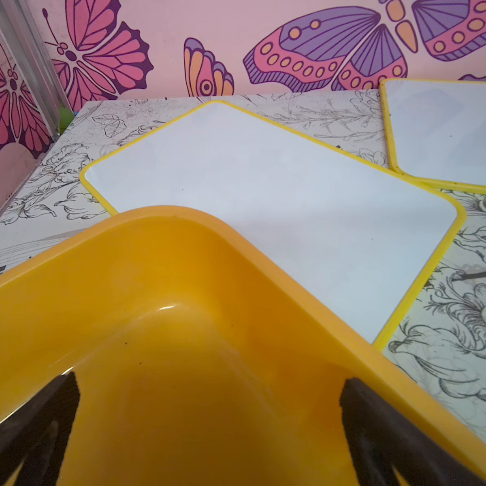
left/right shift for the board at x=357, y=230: right 0.117 metres
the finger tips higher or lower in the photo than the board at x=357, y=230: lower
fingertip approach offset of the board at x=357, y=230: 0.132 metres
